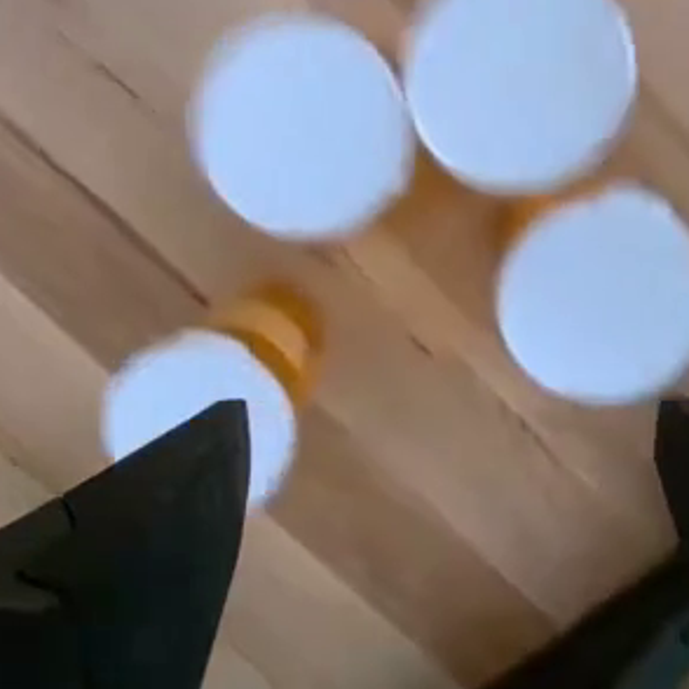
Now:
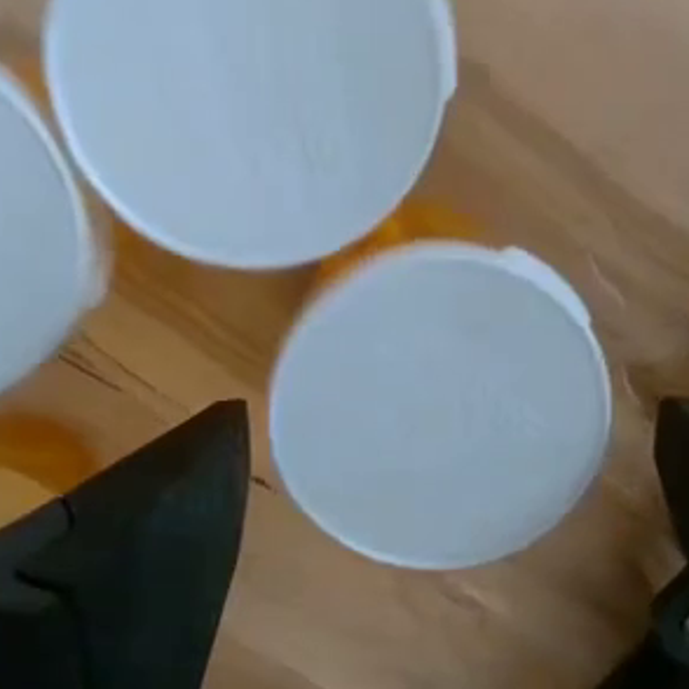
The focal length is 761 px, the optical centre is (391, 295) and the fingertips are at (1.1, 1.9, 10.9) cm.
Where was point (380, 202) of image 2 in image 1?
[573, 165]
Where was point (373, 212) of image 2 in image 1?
[568, 170]
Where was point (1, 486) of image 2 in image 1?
[271, 324]
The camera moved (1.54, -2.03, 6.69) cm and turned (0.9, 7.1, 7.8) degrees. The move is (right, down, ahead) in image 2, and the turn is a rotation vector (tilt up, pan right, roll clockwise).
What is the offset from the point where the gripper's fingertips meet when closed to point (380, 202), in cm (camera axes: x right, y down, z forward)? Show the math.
Match in image 1: (573, 165)
Lens distortion: small
Corrected for the turn = (573, 165) rotated by (-0.9, -7.1, -7.8) degrees = (458, 163)
Shift in x = 458 - 380 = 78 px
Pixels from centre = 458 - 391 = 67 px
Depth = (focal length * move right - pixels from centre * move ahead) / shift = (761 * 1.54 - 67 * 6.69) / 78 = (1171.94 - 448.23) / 78 = 723.71 / 78 = 9.3 cm
Right of the camera = (x - centre x) * depth / focal length = (380 - 391) * 9.3 / 761 = -0.1 cm
Down from the camera = (y - centre y) * depth / focal length = (202 - 295) * 9.3 / 761 = -1.1 cm
Offset = (right, down, depth) - fingertips = (-0.1, -1.1, 9.3) - (1.1, 1.9, 10.9) = (-1.2, -3.0, -1.6) cm
Between the fingers? no
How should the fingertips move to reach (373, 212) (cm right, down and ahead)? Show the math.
Match in image 1: (568, 170)
Lens distortion: small
Corrected for the turn = (568, 170) rotated by (-0.9, -7.1, -7.8) degrees = (454, 168)
Shift in x = 454 - 373 = 81 px
Pixels from centre = 454 - 391 = 63 px
Depth = (focal length * move right - pixels from centre * move ahead) / shift = (761 * 1.54 - 63 * 6.69) / 81 = (1171.94 - 421.47) / 81 = 750.47 / 81 = 9.3 cm
Right of the camera = (x - centre x) * depth / focal length = (373 - 391) * 9.3 / 761 = -0.2 cm
Down from the camera = (y - centre y) * depth / focal length = (212 - 295) * 9.3 / 761 = -1.0 cm
Offset = (right, down, depth) - fingertips = (-0.2, -1.0, 9.3) - (1.1, 1.9, 10.9) = (-1.3, -2.9, -1.6) cm
Between the fingers? no
